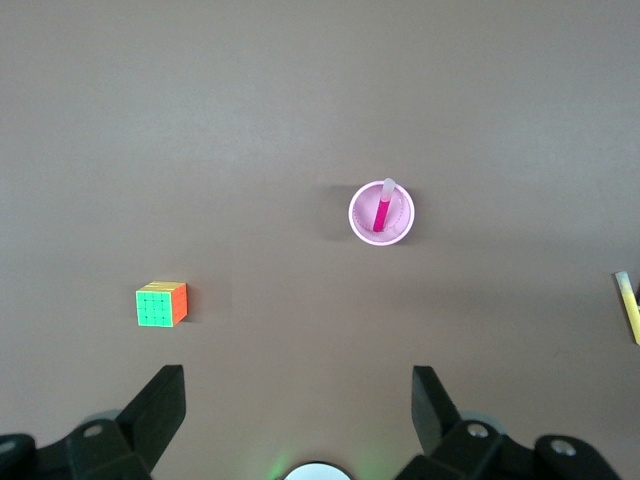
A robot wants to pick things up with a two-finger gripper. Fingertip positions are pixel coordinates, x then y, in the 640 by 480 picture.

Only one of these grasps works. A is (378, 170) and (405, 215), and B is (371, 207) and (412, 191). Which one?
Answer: B

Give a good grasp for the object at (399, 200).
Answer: [[370, 217], [412, 189]]

